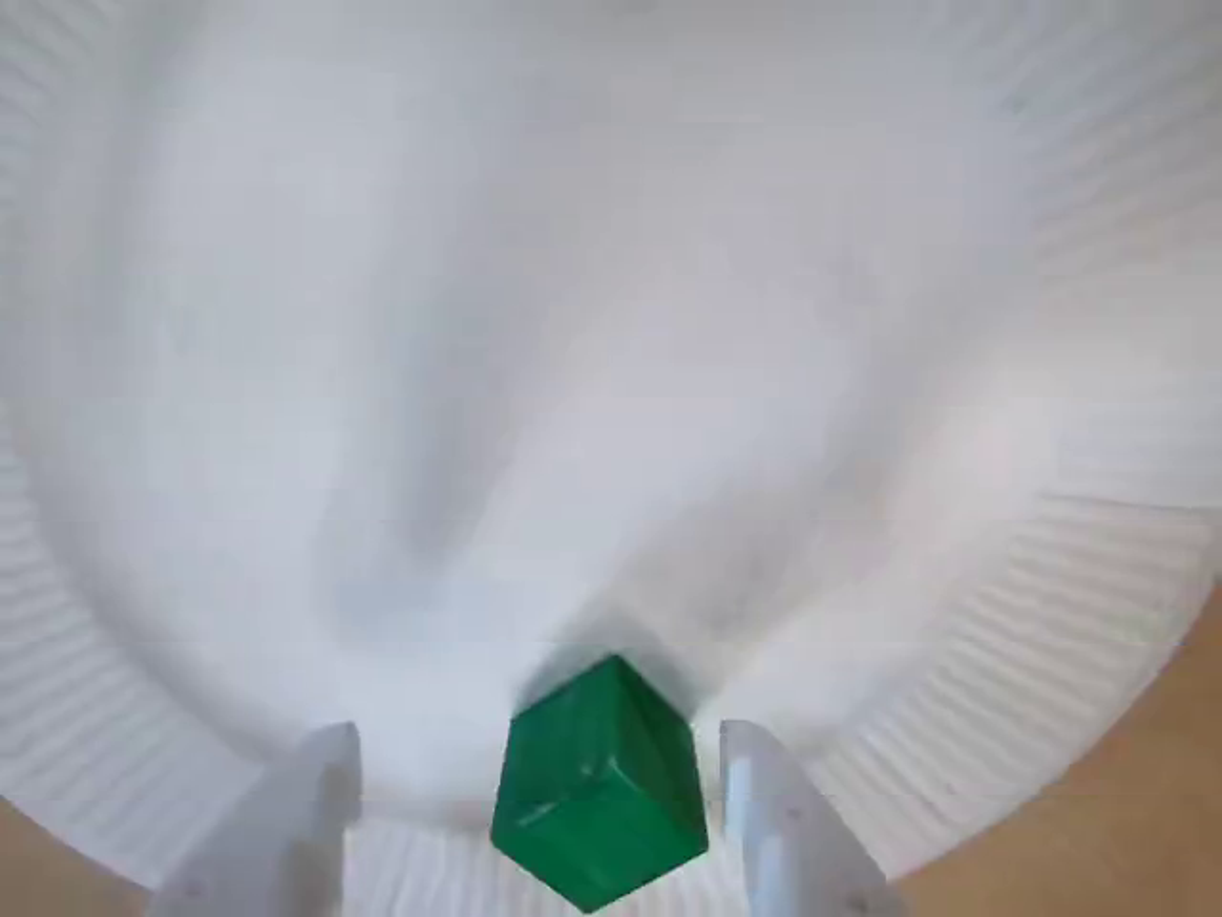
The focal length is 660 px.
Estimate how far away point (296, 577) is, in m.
0.101
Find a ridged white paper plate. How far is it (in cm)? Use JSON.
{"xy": [571, 287], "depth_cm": 8.8}
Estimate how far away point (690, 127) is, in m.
0.082
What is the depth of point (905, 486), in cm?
10.3
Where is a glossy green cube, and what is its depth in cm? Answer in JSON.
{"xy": [602, 780], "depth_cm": 9.6}
